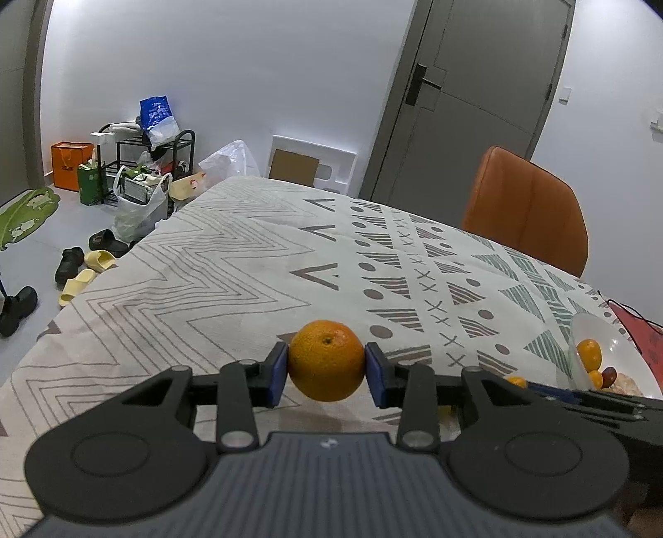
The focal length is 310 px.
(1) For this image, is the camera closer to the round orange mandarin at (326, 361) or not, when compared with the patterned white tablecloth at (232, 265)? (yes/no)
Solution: Yes
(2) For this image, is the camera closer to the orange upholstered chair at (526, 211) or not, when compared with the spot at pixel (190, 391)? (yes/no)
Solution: No
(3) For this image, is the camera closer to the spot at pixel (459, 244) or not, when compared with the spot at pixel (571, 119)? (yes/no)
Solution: Yes
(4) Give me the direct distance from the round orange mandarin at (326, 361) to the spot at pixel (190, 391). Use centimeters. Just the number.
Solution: 5.9
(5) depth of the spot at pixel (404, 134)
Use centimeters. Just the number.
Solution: 146.0
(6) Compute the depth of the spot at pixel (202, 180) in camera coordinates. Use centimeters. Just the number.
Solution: 154.1
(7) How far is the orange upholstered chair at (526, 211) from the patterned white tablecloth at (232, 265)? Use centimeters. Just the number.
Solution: 77.3
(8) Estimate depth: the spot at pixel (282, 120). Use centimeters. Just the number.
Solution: 147.3
